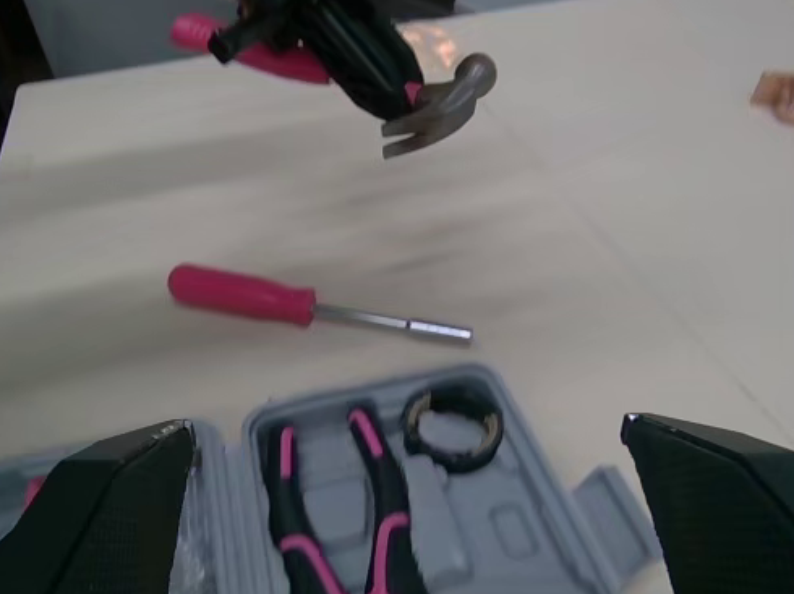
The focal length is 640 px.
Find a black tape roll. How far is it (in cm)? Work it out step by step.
Location: (454, 398)
Opposite edges: (408, 404), (498, 447)
Size in the image = √((498 − 408)² + (447 − 404)²) = 100 px
Real size ≈ 4.4 cm
Depth = focal length × real size ÷ size in the image = 640 × 4.4 ÷ 100 = 28.2 cm
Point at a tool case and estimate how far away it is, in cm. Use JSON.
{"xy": [527, 560], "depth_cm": 23.7}
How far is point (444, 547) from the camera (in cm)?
24.0
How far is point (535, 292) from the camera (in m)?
0.358
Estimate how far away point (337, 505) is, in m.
0.260
